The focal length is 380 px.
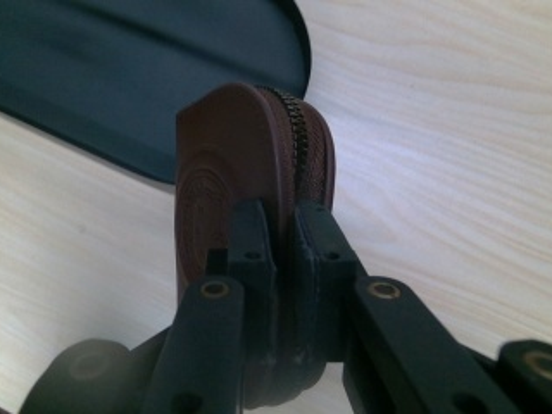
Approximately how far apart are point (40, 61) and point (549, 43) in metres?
0.35

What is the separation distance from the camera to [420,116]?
0.26 meters

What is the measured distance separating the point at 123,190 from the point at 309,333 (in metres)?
0.21

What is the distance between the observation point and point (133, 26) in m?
0.26

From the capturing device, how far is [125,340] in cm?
26.2

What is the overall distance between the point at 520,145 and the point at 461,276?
0.09 m

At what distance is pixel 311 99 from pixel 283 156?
0.16 meters

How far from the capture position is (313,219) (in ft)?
0.32

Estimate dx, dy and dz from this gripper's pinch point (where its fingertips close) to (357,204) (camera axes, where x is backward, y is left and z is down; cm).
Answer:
(-14.7, -5.6, -1.0)

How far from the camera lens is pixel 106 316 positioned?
0.857 ft

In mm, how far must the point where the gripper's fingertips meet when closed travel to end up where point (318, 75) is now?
178

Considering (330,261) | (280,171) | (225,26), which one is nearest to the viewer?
(330,261)

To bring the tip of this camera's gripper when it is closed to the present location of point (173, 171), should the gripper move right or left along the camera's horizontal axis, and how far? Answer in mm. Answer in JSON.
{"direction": "left", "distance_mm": 71}

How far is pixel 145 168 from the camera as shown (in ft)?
0.84

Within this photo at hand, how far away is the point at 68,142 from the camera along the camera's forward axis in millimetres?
257

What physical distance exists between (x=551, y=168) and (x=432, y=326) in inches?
9.91

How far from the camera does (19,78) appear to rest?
0.846 ft

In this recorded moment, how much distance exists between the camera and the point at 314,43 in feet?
0.84

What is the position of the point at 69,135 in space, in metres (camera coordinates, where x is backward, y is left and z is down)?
(-0.258, 0.149, -0.052)

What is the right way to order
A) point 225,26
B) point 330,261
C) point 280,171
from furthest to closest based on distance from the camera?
point 225,26 > point 280,171 > point 330,261

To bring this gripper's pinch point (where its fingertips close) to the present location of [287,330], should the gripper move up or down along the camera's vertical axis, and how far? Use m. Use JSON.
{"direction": "down", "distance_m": 0.023}

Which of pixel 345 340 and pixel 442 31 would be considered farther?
pixel 442 31

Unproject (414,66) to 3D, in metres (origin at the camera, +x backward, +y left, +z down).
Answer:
(-0.258, -0.092, -0.093)

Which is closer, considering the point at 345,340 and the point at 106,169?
the point at 345,340

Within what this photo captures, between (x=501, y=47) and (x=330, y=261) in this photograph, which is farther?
(x=501, y=47)

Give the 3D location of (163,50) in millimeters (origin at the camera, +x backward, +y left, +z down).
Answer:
(-256, 79, -109)
